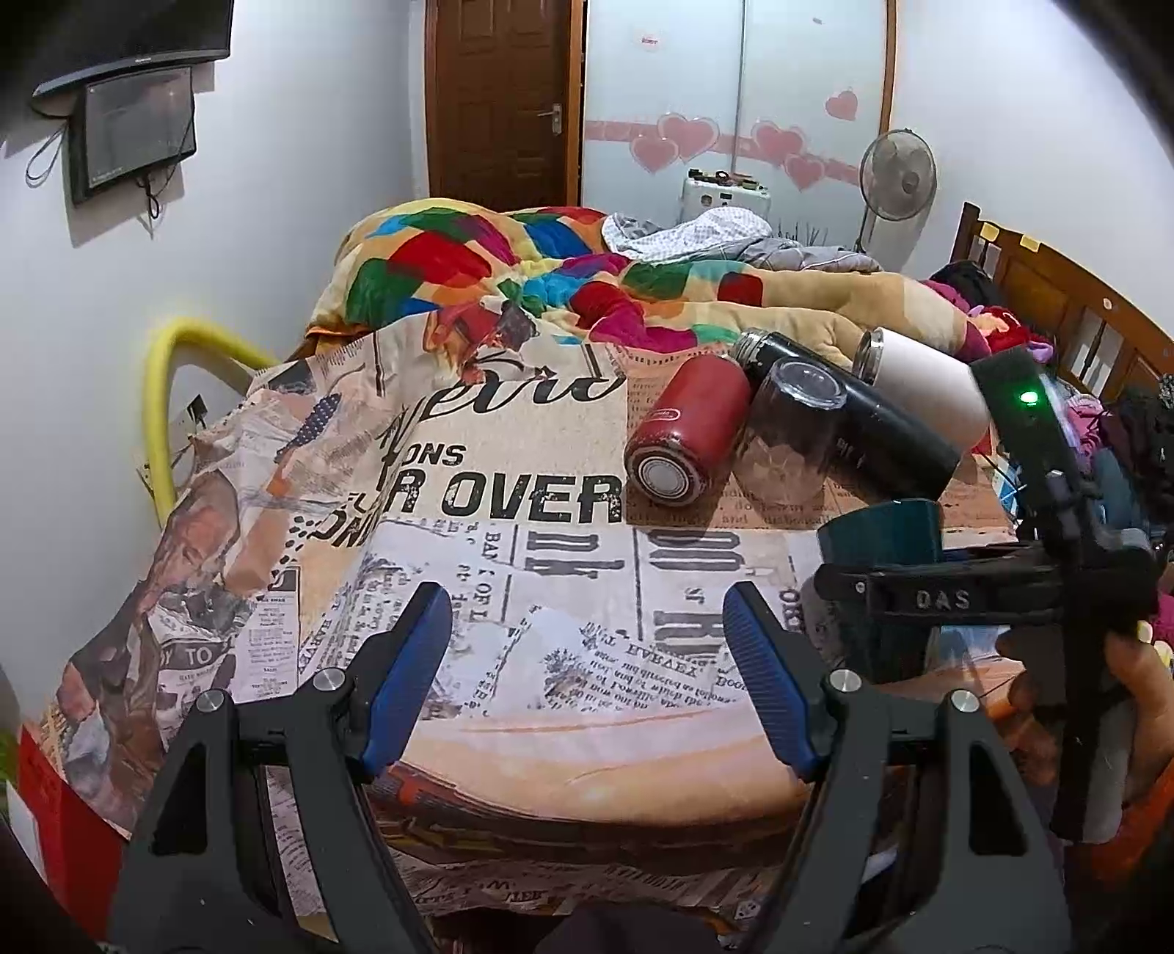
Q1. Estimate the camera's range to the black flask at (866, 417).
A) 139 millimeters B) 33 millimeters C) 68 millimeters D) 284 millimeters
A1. D) 284 millimeters

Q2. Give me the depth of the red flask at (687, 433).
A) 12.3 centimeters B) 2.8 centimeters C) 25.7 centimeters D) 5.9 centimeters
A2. C) 25.7 centimeters

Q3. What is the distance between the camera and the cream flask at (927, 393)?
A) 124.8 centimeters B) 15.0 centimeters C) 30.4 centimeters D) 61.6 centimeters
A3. C) 30.4 centimeters

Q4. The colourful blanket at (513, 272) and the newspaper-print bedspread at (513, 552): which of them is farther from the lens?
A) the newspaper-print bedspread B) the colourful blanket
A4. B) the colourful blanket

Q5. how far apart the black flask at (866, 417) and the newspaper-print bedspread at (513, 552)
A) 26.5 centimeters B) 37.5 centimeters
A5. A) 26.5 centimeters

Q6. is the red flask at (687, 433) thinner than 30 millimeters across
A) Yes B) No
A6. B) No

